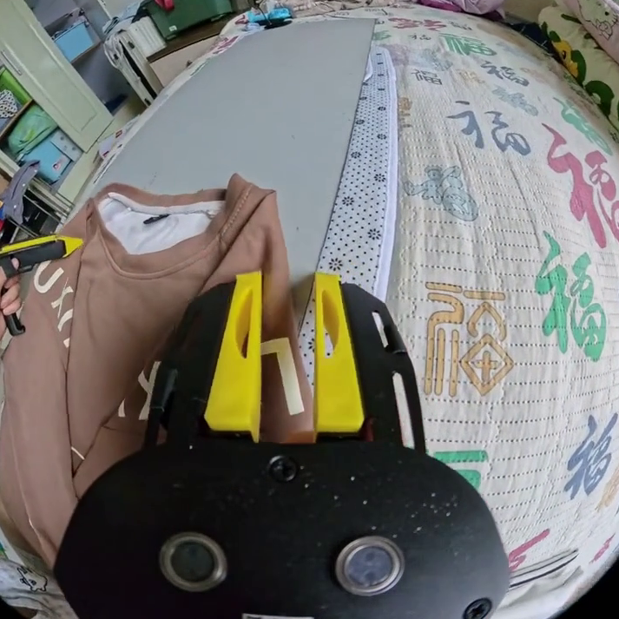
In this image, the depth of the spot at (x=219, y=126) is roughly 31.7 centimeters.
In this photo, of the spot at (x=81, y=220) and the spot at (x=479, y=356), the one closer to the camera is the spot at (x=479, y=356).
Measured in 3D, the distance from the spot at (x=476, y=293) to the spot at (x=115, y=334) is 36.1 centimeters.
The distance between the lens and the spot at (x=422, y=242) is 21.1 centimeters.
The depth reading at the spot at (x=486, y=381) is 17.0 centimeters.
